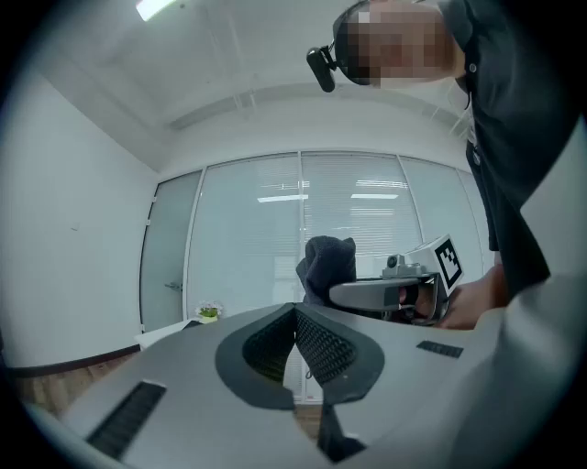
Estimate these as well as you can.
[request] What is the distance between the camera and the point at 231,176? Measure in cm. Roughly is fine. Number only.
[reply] 126
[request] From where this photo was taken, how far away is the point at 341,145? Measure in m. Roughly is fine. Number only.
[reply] 1.19
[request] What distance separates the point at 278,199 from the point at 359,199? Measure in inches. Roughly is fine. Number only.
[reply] 26
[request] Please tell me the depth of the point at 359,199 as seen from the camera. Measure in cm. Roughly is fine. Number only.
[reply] 105
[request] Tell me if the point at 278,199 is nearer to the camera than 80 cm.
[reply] no
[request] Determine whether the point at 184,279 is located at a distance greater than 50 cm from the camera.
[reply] yes
